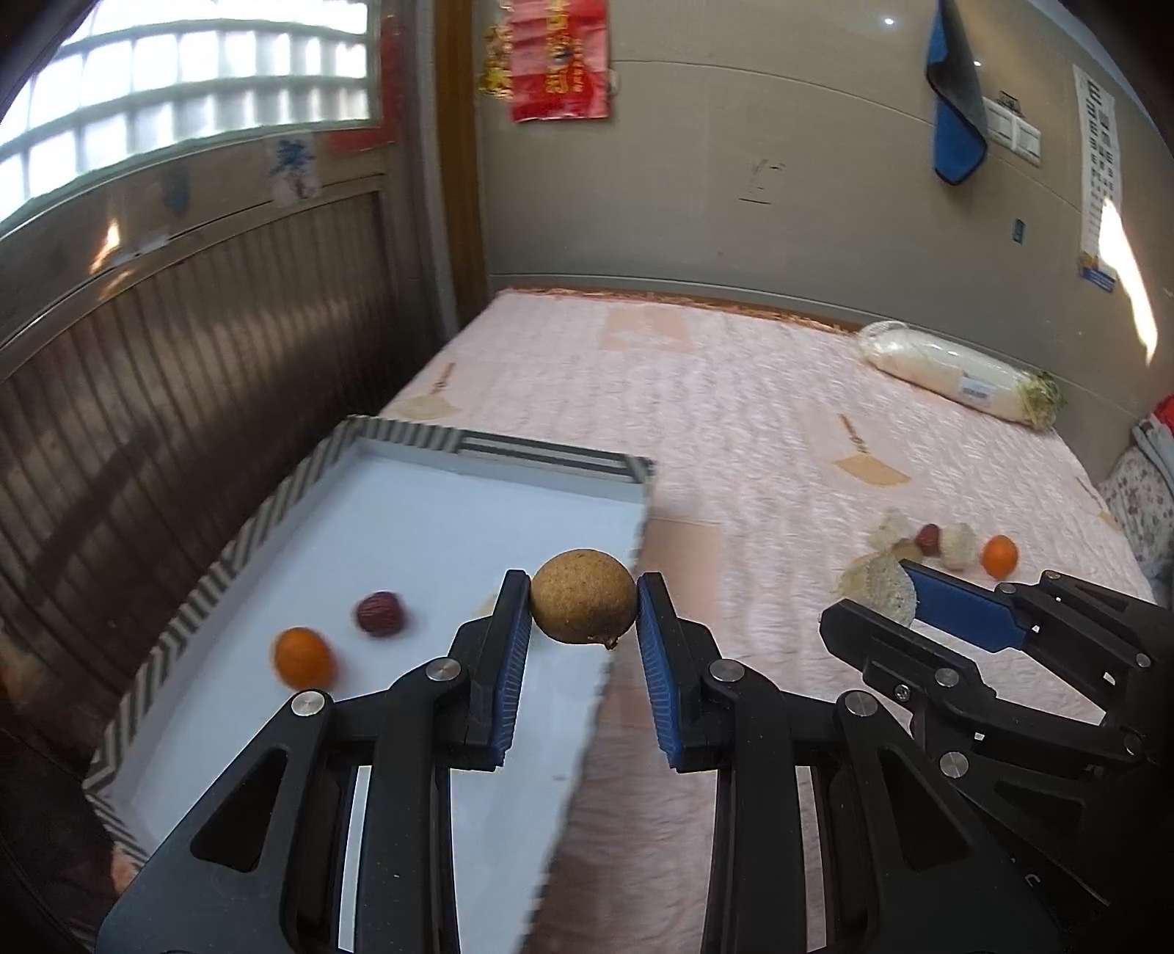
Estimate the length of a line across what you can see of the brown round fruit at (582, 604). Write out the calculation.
Actual span ≈ 2.4 cm
Opposite edges: (578, 643), (590, 549)
Span in the image = √((590 - 578)² + (643 - 549)²) = 95 px
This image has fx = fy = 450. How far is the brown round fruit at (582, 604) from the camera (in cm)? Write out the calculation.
Depth = focal length · actual span / span in the image = 450 · 2.4 / 95 = 11.4 cm
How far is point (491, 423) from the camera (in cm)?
35.5
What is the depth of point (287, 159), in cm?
29.7
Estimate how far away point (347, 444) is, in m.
0.300
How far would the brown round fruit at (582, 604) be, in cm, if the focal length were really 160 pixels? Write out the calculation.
Depth = focal length · actual span / span in the image = 160 · 2.4 / 95 = 4.0 cm
